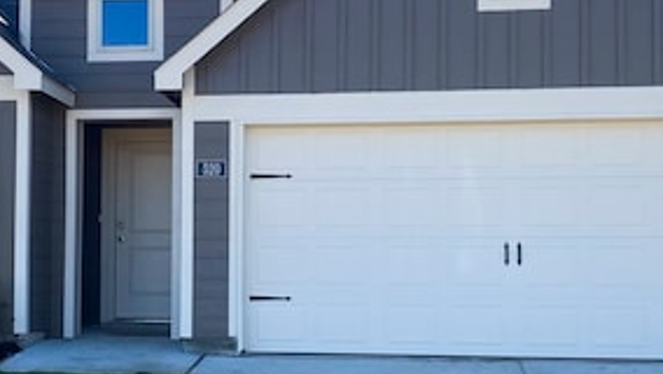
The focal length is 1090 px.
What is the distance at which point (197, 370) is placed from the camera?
957cm

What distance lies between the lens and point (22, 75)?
1033 centimetres

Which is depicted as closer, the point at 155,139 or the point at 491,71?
the point at 491,71

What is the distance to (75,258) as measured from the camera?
1165cm

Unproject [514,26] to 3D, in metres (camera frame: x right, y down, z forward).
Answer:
(1.71, -1.51, 10.40)

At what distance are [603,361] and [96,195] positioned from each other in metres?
5.77

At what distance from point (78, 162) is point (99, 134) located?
2.37 ft

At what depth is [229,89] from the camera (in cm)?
1051

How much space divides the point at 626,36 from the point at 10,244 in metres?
6.24

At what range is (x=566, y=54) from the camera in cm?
1036

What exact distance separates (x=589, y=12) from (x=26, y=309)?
20.1ft

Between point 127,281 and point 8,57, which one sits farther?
point 127,281

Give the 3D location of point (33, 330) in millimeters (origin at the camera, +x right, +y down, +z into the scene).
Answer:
(-3033, 1468, 10904)

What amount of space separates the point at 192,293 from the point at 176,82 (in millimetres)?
2033

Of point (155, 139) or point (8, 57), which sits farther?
point (155, 139)

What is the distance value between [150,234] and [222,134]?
2489 millimetres

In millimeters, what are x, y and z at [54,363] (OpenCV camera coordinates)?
(-2542, 1622, 9861)

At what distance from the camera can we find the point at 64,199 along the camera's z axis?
38.2 ft

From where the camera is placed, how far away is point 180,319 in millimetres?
10599

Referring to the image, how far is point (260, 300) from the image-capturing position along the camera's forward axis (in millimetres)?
10630

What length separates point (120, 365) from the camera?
384 inches
